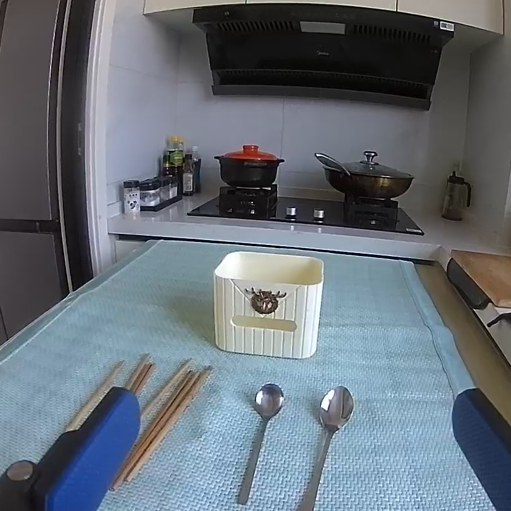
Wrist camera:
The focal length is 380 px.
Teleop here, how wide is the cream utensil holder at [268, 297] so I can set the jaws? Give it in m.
~0.156 metres

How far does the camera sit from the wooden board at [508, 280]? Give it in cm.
~73.0 centimetres

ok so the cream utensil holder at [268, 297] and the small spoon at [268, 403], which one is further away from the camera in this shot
the cream utensil holder

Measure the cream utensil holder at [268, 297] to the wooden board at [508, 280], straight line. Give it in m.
~0.536 metres

